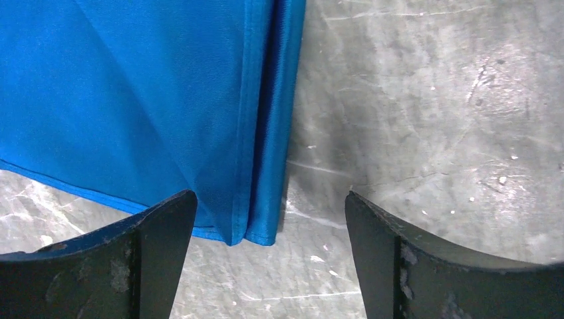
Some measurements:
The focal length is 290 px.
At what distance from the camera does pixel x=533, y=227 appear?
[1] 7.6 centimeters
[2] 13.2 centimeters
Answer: 2
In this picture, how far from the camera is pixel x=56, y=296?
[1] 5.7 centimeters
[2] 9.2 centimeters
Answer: 1
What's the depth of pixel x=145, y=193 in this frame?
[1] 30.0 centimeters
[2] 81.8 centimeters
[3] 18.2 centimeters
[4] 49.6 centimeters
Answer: 3
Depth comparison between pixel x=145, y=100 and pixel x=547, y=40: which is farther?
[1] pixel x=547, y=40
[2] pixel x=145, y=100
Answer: 2
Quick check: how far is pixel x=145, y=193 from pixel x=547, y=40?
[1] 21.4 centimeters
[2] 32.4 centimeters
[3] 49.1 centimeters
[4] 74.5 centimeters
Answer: 1
